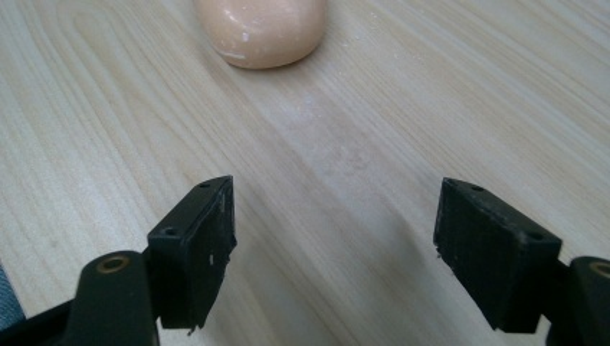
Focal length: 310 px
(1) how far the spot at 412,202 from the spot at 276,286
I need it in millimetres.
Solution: I get 60 mm.
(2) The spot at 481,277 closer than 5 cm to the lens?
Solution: nope
